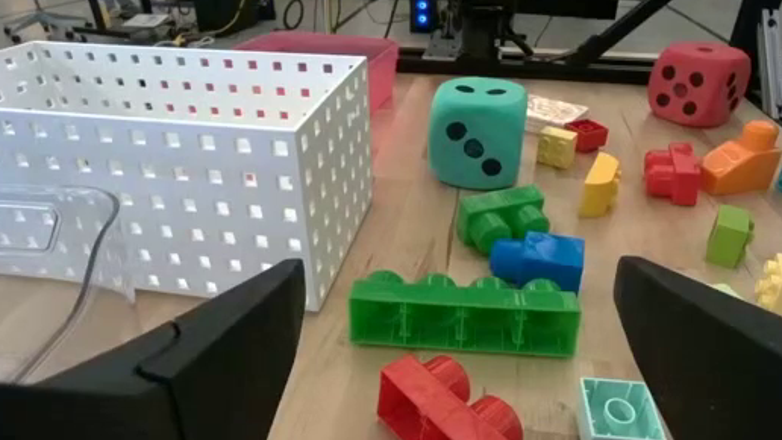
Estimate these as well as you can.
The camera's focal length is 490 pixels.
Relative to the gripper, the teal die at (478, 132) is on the right.
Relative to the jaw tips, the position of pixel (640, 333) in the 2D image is lower.
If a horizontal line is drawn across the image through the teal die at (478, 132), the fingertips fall below it.
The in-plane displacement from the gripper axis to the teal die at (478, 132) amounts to 3.8 cm right and 3.9 cm down.
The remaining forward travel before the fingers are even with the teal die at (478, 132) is 30.6 cm.
